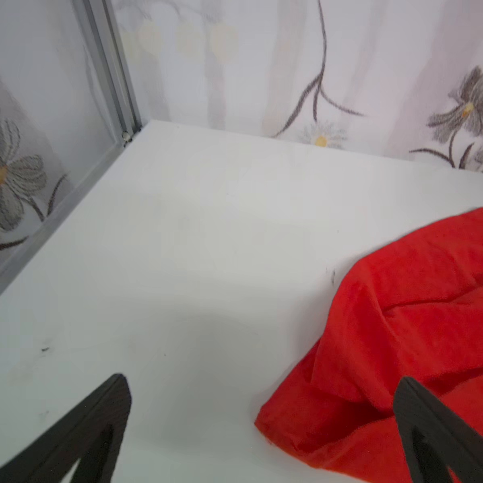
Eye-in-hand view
Question: which way to nudge the arm for the red cloth located at [471, 334], left or right
[A] left
[B] right
Answer: B

Question: Determine if the end effector, advanced 8 centimeters along its pointing direction, would still be short of the red cloth located at [471, 334].
[A] Yes
[B] No
Answer: A

